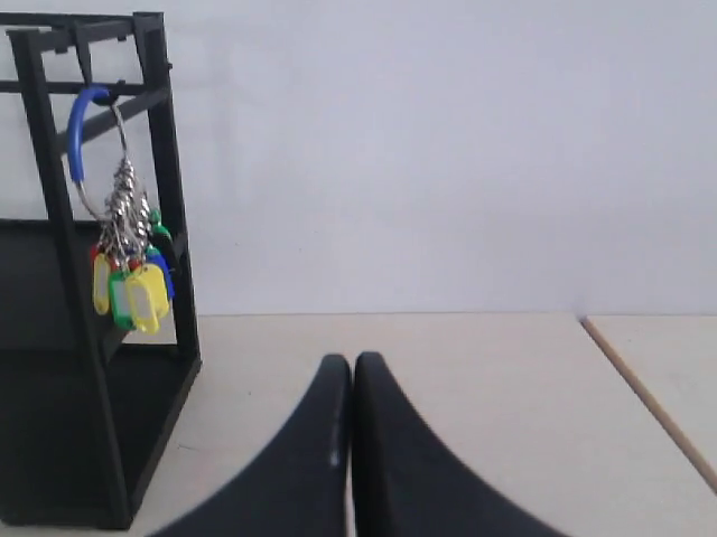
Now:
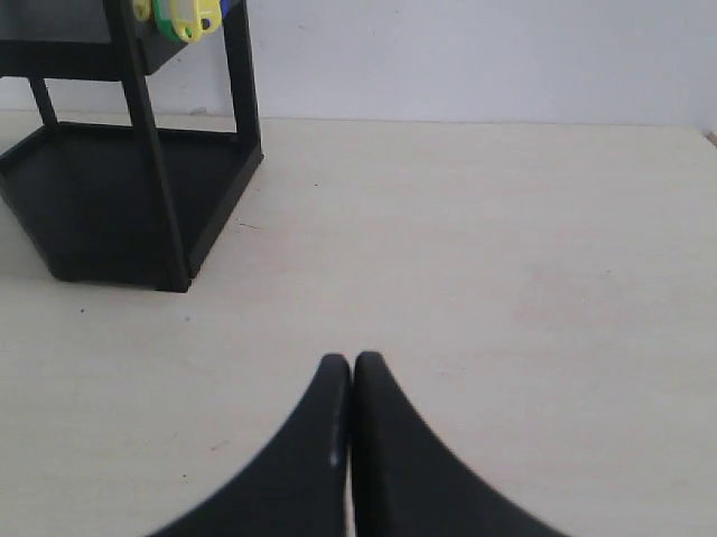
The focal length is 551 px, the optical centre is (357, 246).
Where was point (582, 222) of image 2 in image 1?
[480, 423]
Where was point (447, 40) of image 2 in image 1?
[362, 251]
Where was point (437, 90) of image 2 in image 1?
[356, 288]
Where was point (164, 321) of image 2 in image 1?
out of view
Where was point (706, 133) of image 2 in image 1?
[580, 319]
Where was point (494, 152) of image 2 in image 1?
[407, 347]
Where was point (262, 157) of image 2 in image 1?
[200, 364]
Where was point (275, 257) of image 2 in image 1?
[211, 484]
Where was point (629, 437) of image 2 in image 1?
out of view
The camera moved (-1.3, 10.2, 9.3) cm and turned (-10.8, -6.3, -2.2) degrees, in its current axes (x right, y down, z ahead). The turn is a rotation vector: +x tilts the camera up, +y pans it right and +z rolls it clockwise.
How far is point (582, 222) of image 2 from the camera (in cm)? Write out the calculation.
In image 1: (480, 423)
Lens distortion: small
Without the rotation = (480, 423) rotated by (10.8, 6.3, 2.2) degrees = (534, 323)
Disparity in y = 323 - 222 = 101 px
Pixels from centre = 323 - 246 = 77 px
Depth = (focal length * move down - pixels from centre * move ahead) / disparity = (551 * 10.2 - 77 * 9.3) / 101 = (5620.2 - 716.1) / 101 = 4904.1 / 101 = 48.6 cm
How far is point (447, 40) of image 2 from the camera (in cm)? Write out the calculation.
In image 1: (362, 251)
Lens distortion: small
Without the rotation = (362, 251) rotated by (10.8, 6.3, 2.2) degrees = (425, 147)
Disparity in y = 147 - 40 = 107 px
Pixels from centre = 147 - 246 = -99 px
Depth = (focal length * move down - pixels from centre * move ahead) / disparity = (551 * 10.2 - (-99) * 9.3) / 107 = (5620.2 - (-920.7)) / 107 = 6540.9 / 107 = 61.1 cm
